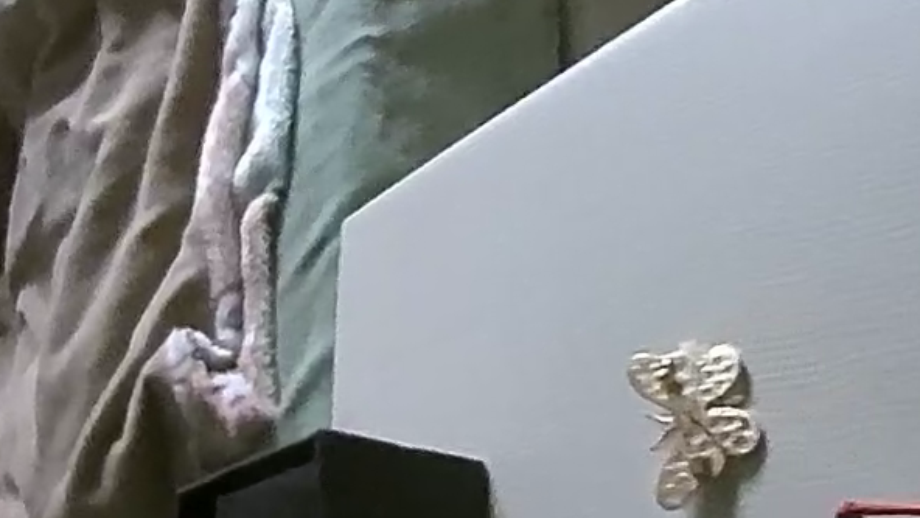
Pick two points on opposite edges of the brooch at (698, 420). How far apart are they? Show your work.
Real size ≈ 3.5 cm
Edge pixels: (680, 345), (713, 481)
Apparent size = √((713 - 680)² + (481 - 345)²) = 140 px
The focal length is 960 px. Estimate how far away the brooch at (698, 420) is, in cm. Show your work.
Distance from the camera = focal length · real size / apparent size = 960 · 3.5 / 140 = 24.0 cm
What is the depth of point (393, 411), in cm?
33.3
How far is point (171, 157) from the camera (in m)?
0.501
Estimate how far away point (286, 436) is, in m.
0.398
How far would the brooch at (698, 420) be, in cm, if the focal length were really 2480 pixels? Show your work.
Distance from the camera = focal length · real size / apparent size = 2480 · 3.5 / 140 = 62.0 cm
